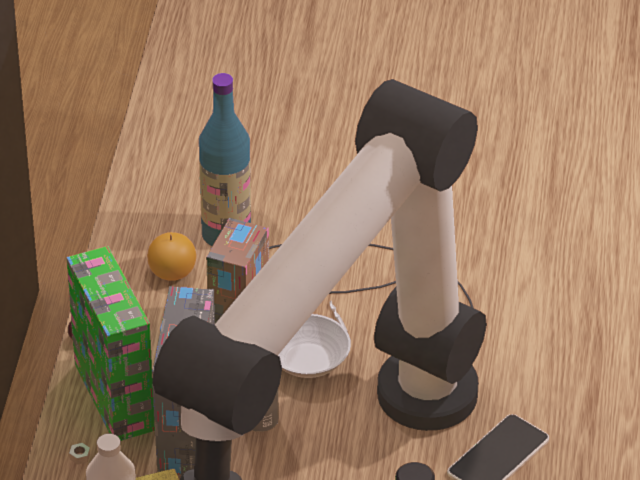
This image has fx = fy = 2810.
The z-distance from the camera to the bowl @ (x=316, y=348) is 4.09 m.
The straight-line distance between the bowl @ (x=316, y=348) and the bottle @ (x=223, y=164) is 0.30 m.
Taking depth into account, the nut @ (x=81, y=457) and the box @ (x=111, y=343) are 0.19 m apart.
The z-distance from the camera to the bottle @ (x=223, y=164) is 4.13 m.
The camera is separated from the surface at (x=178, y=430) by 3.85 m.
The image puts the nut @ (x=81, y=457) at a depth of 3.92 m.
Between the surface at (x=309, y=350) and the surface at (x=119, y=426), the distance is 0.32 m.
The box @ (x=111, y=343) lies at roughly 3.82 m from the camera.
